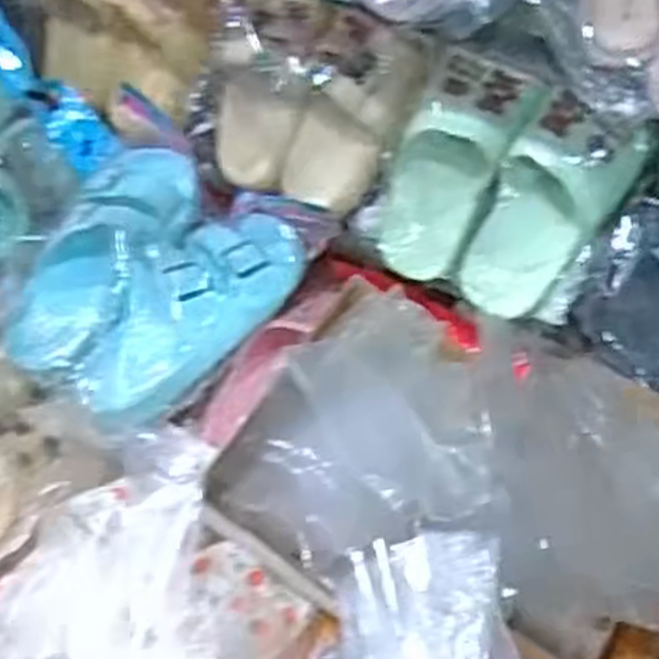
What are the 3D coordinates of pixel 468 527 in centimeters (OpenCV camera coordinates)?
(9.8, 14.0, 68.3)

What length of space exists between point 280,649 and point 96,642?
13.5cm

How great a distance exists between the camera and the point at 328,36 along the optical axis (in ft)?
2.752

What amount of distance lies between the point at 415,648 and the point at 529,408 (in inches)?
8.50

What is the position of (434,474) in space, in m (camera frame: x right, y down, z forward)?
(0.074, 0.102, 0.683)

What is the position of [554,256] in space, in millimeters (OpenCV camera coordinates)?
(195, -63, 836)

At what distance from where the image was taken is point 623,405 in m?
0.775

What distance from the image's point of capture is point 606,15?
2.115ft

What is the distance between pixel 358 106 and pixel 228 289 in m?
0.194

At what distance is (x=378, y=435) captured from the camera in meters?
0.690

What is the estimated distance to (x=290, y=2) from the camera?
84.3 cm

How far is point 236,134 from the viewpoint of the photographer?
93.6 cm

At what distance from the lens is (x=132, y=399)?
0.825m

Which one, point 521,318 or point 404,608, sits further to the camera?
point 521,318

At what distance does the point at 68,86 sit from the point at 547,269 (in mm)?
514

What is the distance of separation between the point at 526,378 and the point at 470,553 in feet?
0.568

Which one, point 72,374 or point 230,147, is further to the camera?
point 230,147

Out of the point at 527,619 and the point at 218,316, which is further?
the point at 218,316

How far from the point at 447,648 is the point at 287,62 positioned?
1.615ft

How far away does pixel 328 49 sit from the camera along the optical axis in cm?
83.5

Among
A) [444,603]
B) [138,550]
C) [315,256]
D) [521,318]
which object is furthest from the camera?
[315,256]

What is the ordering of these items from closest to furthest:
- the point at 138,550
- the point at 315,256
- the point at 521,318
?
the point at 138,550, the point at 521,318, the point at 315,256

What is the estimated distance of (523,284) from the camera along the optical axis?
83.6 centimetres
